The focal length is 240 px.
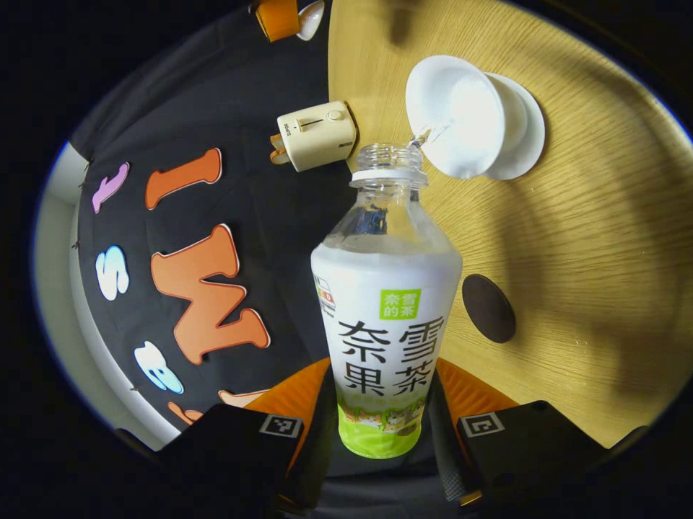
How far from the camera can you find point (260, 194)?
53.3 cm

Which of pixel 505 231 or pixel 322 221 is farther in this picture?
pixel 322 221

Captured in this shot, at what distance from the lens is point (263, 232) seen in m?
0.549

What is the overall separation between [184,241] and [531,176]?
0.689 meters

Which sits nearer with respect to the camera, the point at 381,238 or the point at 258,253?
the point at 381,238

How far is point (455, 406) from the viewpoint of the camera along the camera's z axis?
74 mm

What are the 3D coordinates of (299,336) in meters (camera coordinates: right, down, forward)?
(-0.116, 0.209, 0.519)

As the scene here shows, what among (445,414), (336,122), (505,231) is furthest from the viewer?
(336,122)

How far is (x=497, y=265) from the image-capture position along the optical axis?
0.188 m

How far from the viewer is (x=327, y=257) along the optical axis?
0.259 ft

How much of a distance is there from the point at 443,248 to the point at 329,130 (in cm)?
44.2

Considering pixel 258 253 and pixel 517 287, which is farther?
pixel 258 253

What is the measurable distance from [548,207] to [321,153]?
1.497 feet

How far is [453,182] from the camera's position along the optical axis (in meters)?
0.211

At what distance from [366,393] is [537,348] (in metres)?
0.184

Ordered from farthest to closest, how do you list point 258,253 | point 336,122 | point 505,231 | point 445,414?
point 258,253
point 336,122
point 505,231
point 445,414

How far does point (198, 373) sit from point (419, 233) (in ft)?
2.332

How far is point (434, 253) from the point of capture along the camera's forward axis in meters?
0.072

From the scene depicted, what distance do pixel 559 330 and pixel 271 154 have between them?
63.9 cm

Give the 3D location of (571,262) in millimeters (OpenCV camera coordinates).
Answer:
(149, 2, 100)

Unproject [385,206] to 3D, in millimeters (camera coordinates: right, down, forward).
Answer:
(15, -23, 84)

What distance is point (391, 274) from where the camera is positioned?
0.069 metres

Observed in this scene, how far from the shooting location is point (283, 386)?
101mm
